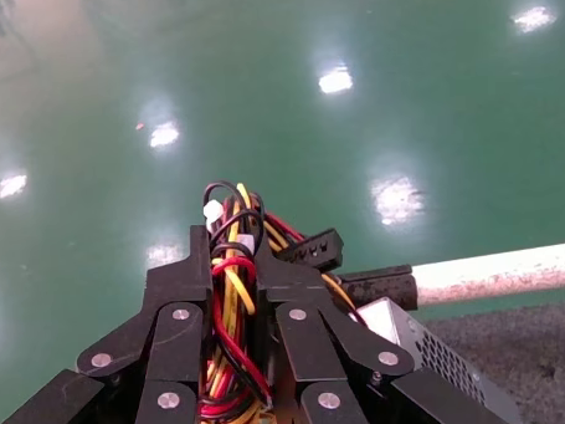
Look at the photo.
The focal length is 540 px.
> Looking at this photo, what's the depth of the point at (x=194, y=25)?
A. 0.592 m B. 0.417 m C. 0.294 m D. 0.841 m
D. 0.841 m
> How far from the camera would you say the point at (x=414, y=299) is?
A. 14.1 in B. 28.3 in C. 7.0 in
A. 14.1 in
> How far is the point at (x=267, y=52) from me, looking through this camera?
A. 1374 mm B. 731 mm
B. 731 mm
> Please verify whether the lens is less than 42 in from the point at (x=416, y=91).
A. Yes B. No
A. Yes
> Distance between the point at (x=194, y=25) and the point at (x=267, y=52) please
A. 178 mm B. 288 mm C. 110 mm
A. 178 mm
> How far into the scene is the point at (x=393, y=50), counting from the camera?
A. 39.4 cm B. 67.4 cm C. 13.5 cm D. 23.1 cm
B. 67.4 cm
